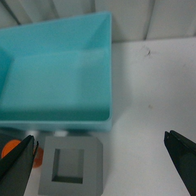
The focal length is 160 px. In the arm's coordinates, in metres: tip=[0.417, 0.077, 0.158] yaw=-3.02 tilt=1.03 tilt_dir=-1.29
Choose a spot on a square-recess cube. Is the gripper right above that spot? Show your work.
Square-recess cube: at (69, 165)
Spot straight below the gripper: (115, 169)
Offset right in the picture ≈ -0.069 m
Offset up in the picture ≈ 0.002 m
Picture right, in the arm's axes = (cos(yaw), sin(yaw)) = (cos(-3.02), sin(-3.02)) = (-0.993, -0.121)
Picture up, in the arm's axes = (-sin(yaw), cos(yaw)) = (0.121, -0.993)
Move = offset right · picture right + offset up · picture up = -0.069 · (-0.993, -0.121) + 0.002 · (0.121, -0.993) = (0.069, 0.006) m
New position = tip + move = (0.417, 0.077) + (0.069, 0.006) = (0.486, 0.083) m
Distance to move = √(0.069² + 0.006²) = 0.069 m
Lined up (within 0.02 m)? 0.069 ≥ 0.02, so no
